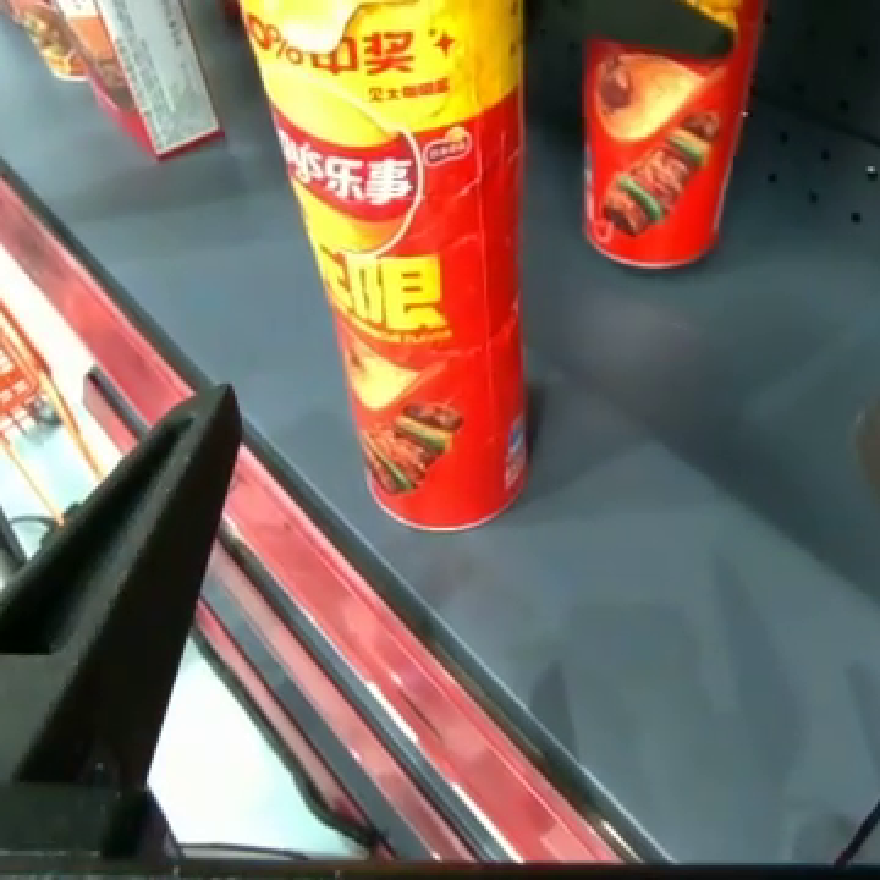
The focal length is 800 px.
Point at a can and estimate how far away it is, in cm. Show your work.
Position in the image: (663, 99)
Edge pixels: (587, 134), (739, 134)
Size in pixels = 739 - 587 = 152 px
Real size ~ 6.5 cm
Distance from the camera = focal length * real size / size in pixels = 800 * 6.5 / 152 = 34.2 cm
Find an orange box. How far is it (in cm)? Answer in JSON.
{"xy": [133, 37], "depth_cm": 43.2}
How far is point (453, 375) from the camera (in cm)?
24.5
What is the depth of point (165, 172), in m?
0.479
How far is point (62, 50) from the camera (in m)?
0.525
